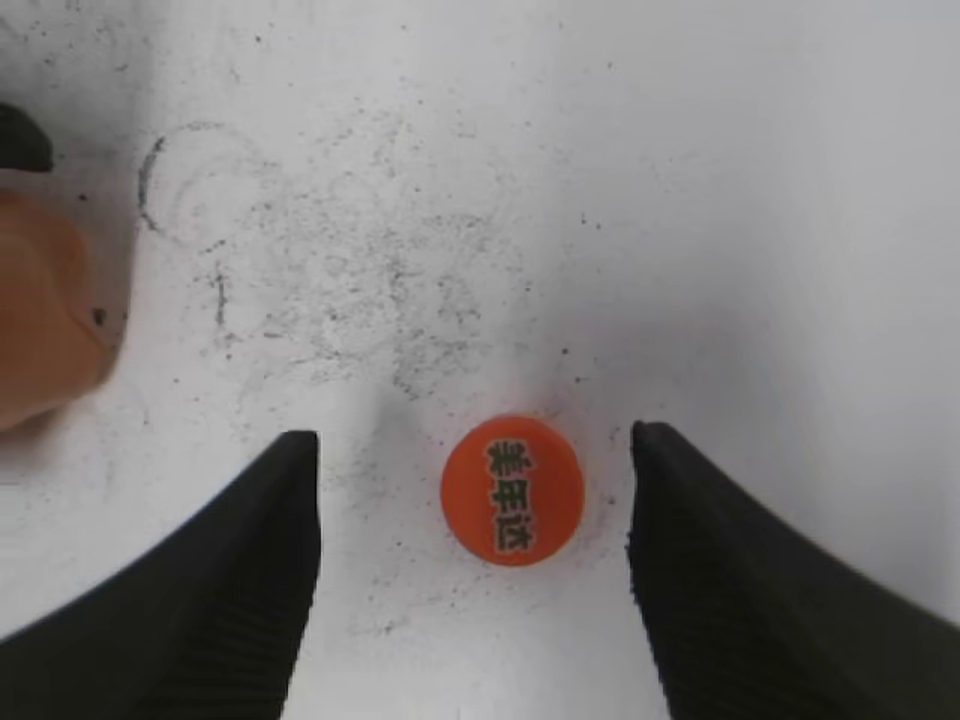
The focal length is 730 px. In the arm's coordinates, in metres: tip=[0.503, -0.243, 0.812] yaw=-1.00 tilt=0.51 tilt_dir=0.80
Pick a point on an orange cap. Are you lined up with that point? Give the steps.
Orange cap: pixel (510, 491)
Where the gripper would land: (489, 469)
Offset right in the picture: about 0.005 m
Offset up in the picture: about -0.004 m
Picture right, in the arm's axes = (cos(yaw), sin(yaw)) = (cos(-1.00), sin(-1.00)) = (0.540, -0.841)
Picture up, in the arm's axes = (-sin(yaw), cos(yaw)) = (0.841, 0.540)
Move = offset right * picture right + offset up * picture up = 0.005 * (0.540, -0.841) + (-0.004) * (0.841, 0.540) = (-0.001, -0.006) m
Goal = tip + move = (0.503, -0.243) + (-0.001, -0.006) = (0.502, -0.249) m
Distance to move = sqrt((-0.001)^2 + (-0.006)^2) = 0.006 m
Lined up (within 0.02 m)? 0.006 < 0.02, so yes
